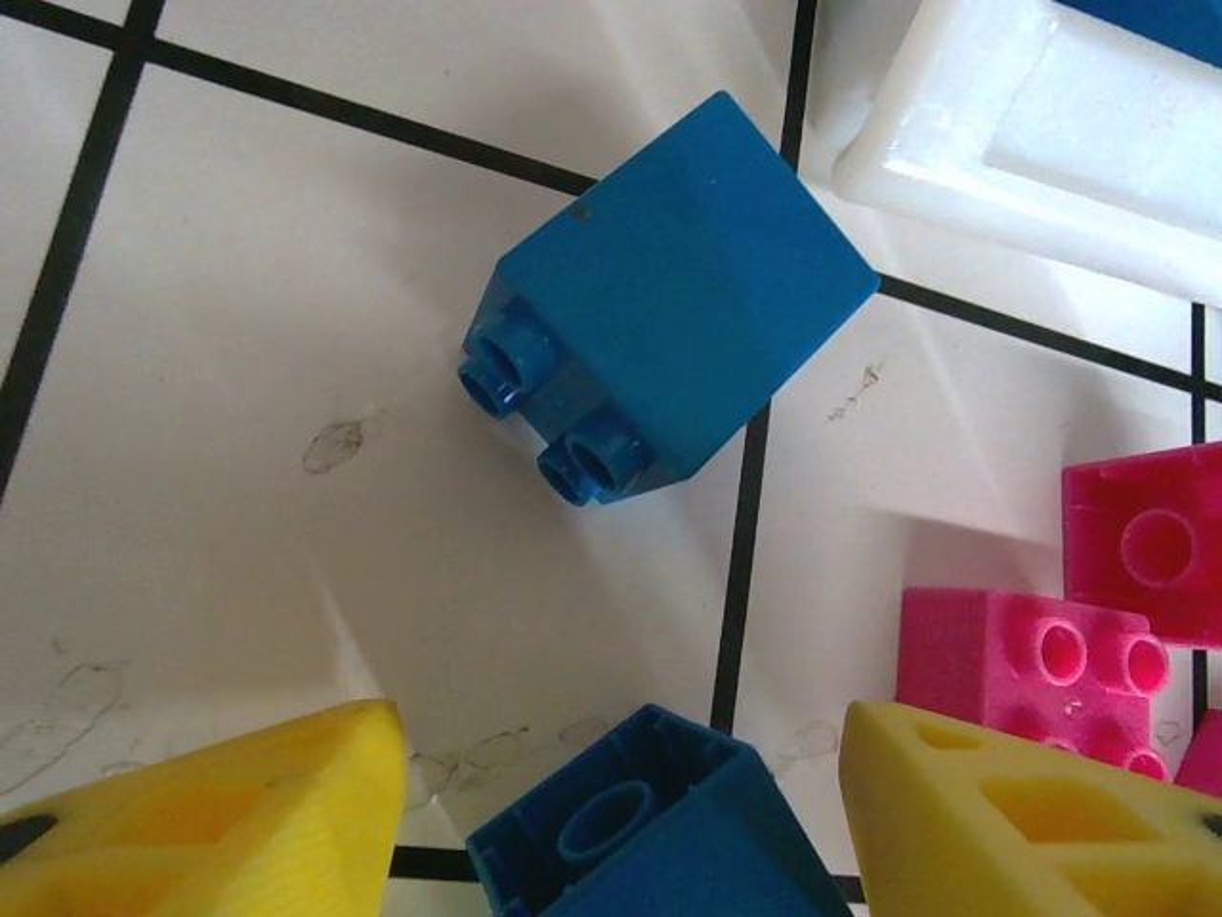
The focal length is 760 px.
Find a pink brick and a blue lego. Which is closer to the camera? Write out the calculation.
Pink brick: pixel (1058, 673), depth ≈ 10.6 cm
Blue lego: pixel (646, 319), depth ≈ 8.4 cm
Compare the depths: 8.4 < 10.6
Closer: blue lego
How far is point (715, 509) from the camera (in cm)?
11.8
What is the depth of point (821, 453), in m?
0.125
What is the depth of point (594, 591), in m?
0.110
